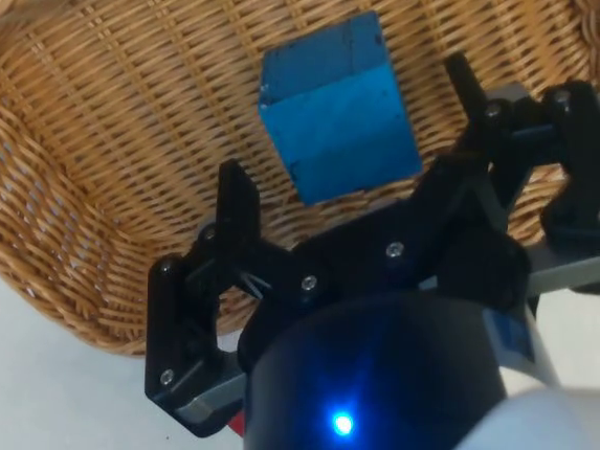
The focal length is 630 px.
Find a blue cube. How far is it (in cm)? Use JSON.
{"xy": [340, 111], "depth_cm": 23.0}
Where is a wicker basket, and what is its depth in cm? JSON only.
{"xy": [56, 136], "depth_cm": 30.1}
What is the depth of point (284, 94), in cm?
23.2
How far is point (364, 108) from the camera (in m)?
0.228
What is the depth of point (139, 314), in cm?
33.2
